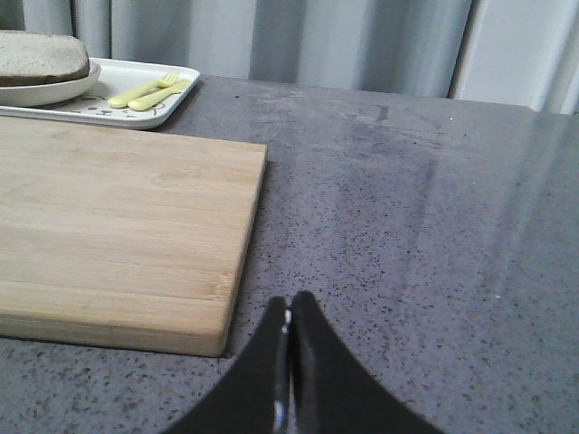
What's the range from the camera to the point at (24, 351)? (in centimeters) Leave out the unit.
19.6
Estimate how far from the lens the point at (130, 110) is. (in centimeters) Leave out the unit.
50.0
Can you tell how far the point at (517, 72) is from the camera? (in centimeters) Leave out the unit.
69.1
